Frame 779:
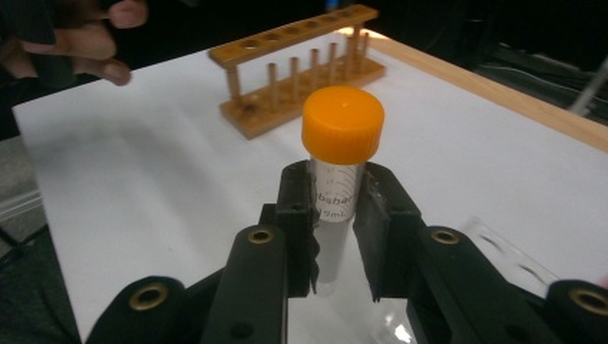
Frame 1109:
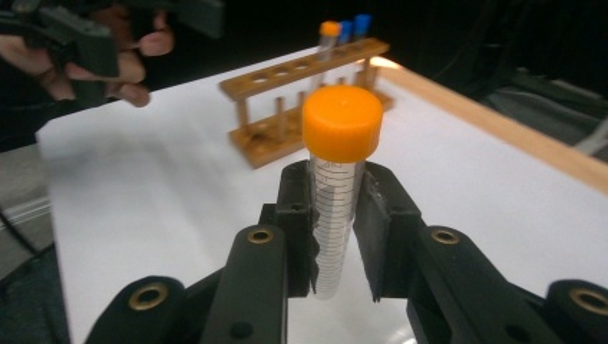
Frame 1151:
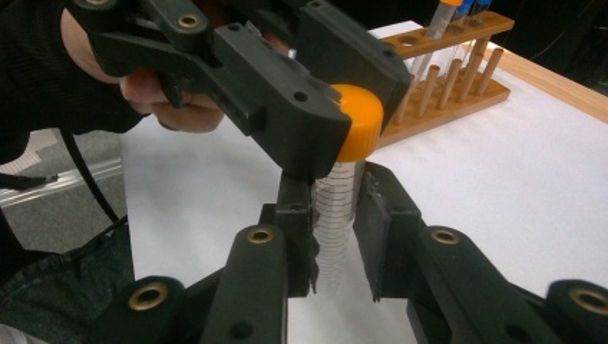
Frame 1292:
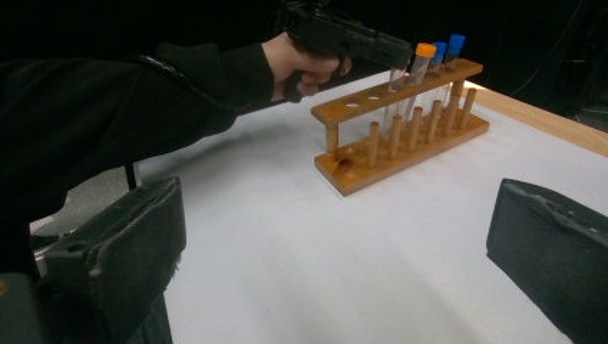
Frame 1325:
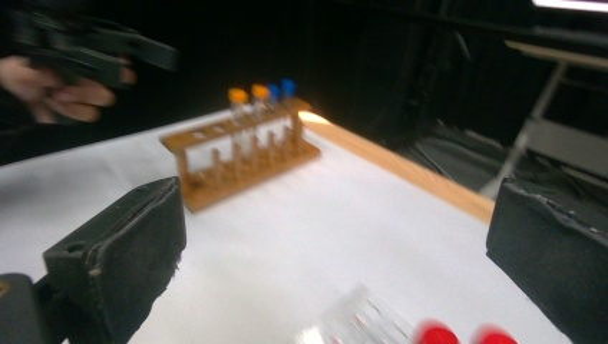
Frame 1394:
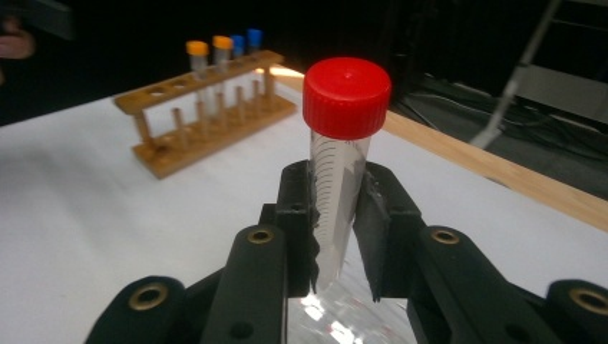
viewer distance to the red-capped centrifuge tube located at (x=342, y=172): 72 millimeters
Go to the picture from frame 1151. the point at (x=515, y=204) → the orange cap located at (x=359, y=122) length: 272 millimeters
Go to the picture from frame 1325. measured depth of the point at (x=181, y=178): 418 millimeters
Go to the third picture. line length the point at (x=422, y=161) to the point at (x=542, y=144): 136 millimeters
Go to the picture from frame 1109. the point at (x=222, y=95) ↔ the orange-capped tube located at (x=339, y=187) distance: 452 millimeters
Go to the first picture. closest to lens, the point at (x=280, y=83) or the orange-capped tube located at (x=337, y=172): The orange-capped tube located at (x=337, y=172)
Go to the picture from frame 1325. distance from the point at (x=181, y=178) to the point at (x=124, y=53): 162 millimeters
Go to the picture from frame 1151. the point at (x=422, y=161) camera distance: 315 millimeters
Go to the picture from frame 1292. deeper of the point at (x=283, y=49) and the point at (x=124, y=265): The point at (x=283, y=49)
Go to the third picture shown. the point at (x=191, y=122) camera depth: 167 millimeters
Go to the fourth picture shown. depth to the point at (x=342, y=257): 290 millimeters
